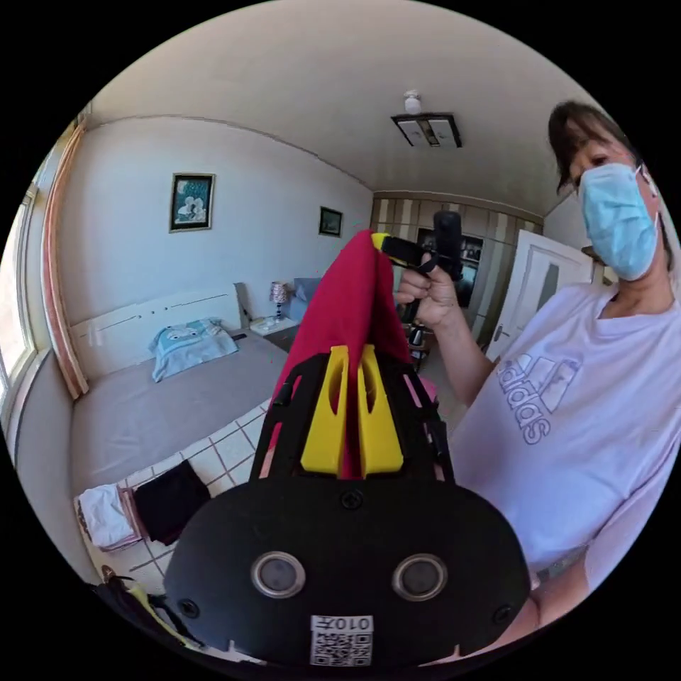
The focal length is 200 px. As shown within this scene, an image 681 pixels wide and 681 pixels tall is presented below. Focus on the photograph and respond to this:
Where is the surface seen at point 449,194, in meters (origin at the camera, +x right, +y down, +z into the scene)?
(2.682, -3.825, 3.690)

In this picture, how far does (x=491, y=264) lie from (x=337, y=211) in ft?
12.841

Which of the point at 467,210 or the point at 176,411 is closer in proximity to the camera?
the point at 176,411

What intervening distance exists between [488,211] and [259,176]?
195.78 inches

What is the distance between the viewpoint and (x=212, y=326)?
89.62 inches

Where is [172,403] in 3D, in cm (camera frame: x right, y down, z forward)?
(-142.8, 48.1, 126.0)

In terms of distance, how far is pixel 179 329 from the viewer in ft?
6.544

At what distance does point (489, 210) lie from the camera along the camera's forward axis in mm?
3319

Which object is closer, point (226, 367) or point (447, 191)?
point (226, 367)

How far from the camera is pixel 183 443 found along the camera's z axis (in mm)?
968

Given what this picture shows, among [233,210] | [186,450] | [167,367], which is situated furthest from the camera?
[233,210]

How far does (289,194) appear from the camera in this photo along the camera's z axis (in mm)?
2858

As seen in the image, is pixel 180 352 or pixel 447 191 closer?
pixel 180 352

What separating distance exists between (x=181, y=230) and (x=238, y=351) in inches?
71.49

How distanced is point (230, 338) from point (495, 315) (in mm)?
5581

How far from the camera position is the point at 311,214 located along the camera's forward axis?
339.7 cm

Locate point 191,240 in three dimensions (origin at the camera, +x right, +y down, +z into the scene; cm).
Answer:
(-201.4, -141.1, 196.0)

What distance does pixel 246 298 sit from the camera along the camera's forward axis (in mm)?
2942

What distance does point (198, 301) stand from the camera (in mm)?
2276

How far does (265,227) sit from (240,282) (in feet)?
3.316

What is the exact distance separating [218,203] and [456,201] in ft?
16.854

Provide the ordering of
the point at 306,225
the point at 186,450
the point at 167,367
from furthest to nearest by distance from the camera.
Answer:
the point at 306,225
the point at 167,367
the point at 186,450

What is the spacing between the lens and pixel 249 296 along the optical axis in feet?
9.751
